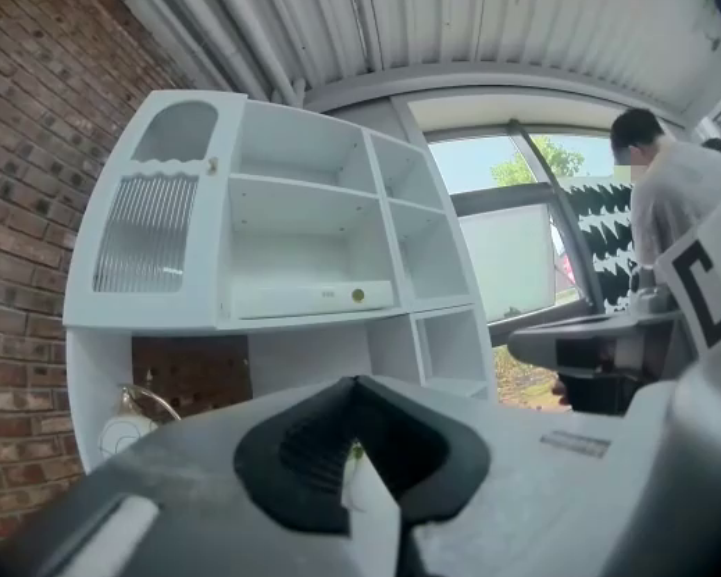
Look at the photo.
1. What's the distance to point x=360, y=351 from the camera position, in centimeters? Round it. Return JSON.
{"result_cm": 90}
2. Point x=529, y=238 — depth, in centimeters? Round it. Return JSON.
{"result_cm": 116}
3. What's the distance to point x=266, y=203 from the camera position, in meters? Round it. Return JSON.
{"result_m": 0.47}
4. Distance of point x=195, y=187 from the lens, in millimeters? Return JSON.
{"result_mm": 304}
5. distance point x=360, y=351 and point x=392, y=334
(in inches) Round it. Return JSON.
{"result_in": 15}
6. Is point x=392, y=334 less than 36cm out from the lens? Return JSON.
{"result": false}
